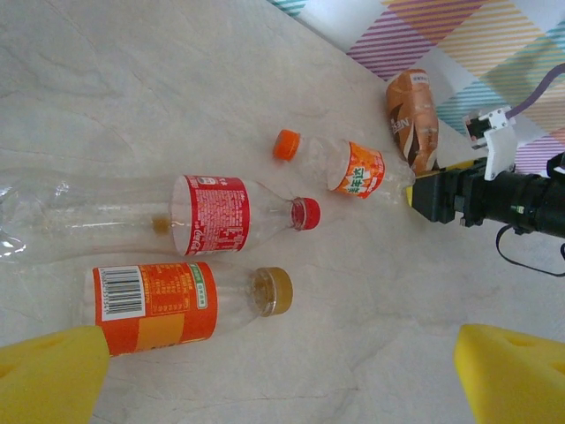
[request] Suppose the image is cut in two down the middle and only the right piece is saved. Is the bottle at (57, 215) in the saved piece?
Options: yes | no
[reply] no
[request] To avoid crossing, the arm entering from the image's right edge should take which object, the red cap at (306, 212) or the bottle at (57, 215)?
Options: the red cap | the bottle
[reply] the red cap
